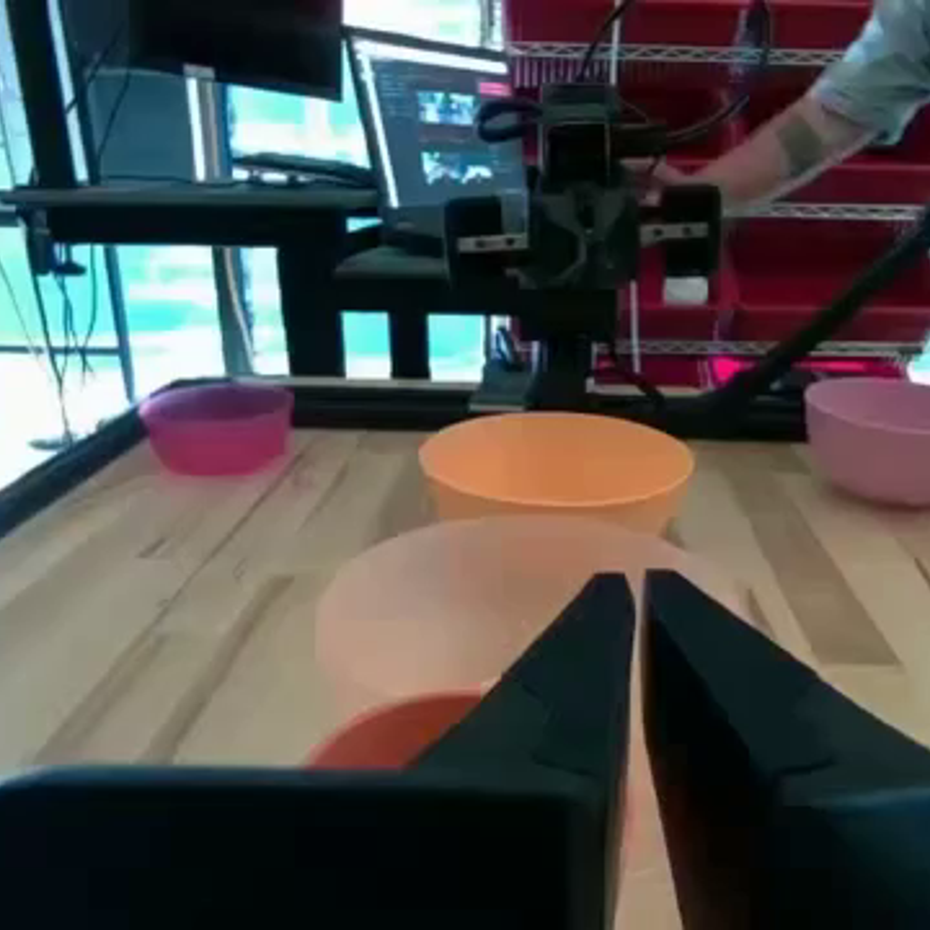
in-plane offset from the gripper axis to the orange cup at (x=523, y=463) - left: 3 cm, then down: 12 cm
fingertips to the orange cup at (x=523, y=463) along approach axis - 42 cm
